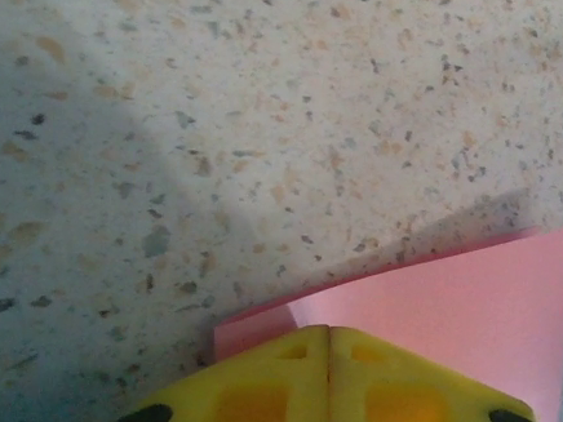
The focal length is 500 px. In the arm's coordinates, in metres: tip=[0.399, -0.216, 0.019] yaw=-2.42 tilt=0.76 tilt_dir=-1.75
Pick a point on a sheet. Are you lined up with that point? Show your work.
Sheet: at (464, 309)
Where the gripper would land if it went straight down: (306, 343)
Gap right in the picture ≈ 0.043 m
Gap up in the picture ≈ 0.001 m
Picture right, in the arm's axes = (cos(yaw), sin(yaw)) = (cos(-2.42), sin(-2.42)) = (-0.751, -0.661)
Picture up, in the arm's axes = (-sin(yaw), cos(yaw)) = (0.661, -0.751)
Move = gap right · picture right + gap up · picture up = 0.043 · (-0.751, -0.661) + 0.001 · (0.661, -0.751) = (-0.032, -0.029) m
Target = tip + move = (0.399, -0.216) + (-0.032, -0.029) = (0.367, -0.245) m
Length of the move = √((-0.032)² + (-0.029)²) = 0.043 m
Lined up (within 0.02 m)? 0.043 ≥ 0.02, so no
